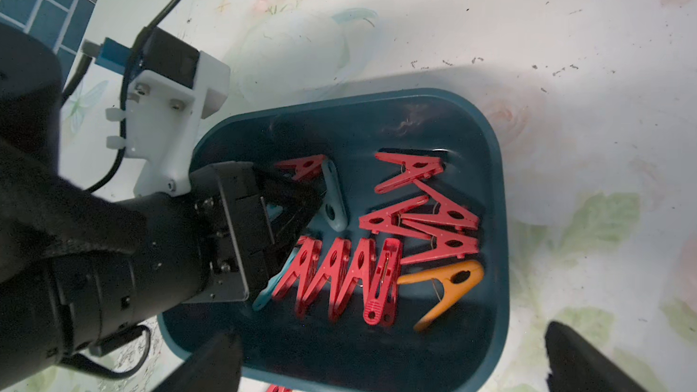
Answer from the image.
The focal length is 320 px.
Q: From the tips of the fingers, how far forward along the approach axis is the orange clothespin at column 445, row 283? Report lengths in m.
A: approximately 0.095 metres
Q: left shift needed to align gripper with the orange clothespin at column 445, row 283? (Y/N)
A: N
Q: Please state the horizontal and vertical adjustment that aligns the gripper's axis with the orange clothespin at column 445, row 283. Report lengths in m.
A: 0.041 metres to the right and 0.077 metres down
